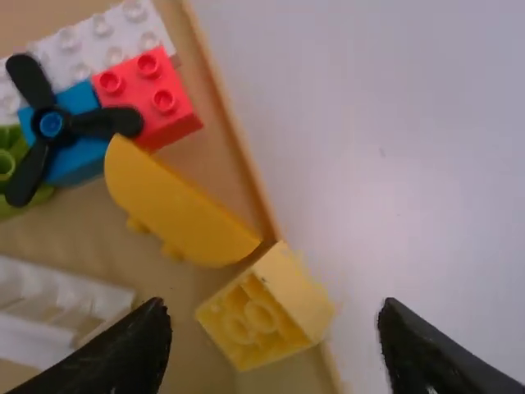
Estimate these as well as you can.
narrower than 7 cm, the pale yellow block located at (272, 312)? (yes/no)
Yes
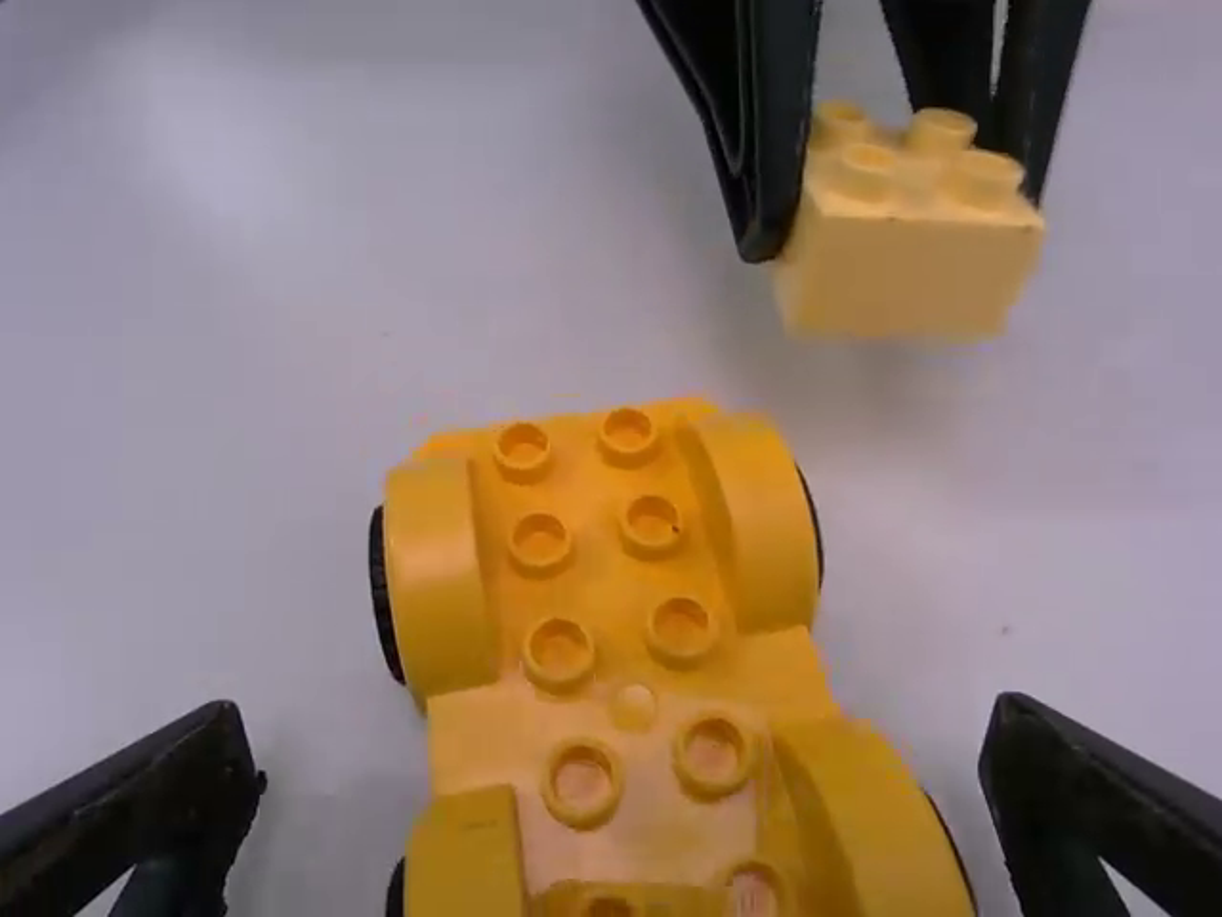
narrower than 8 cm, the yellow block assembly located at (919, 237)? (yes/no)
Yes
